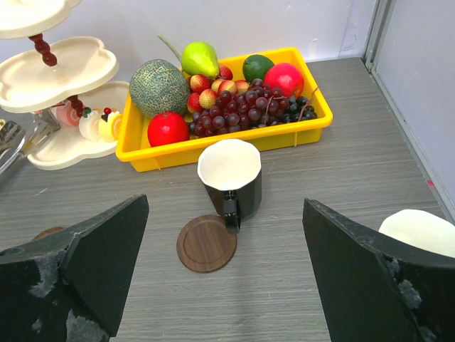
**Would the black mug make it through a 100 mm-wide passage?**
Yes.

**The wooden coaster at 206,246 is how far from the black mug at 229,172 (millimeters)? Number only.**
118

**What is the longest measurement of the black mug (millimeters)? Number only.**
111

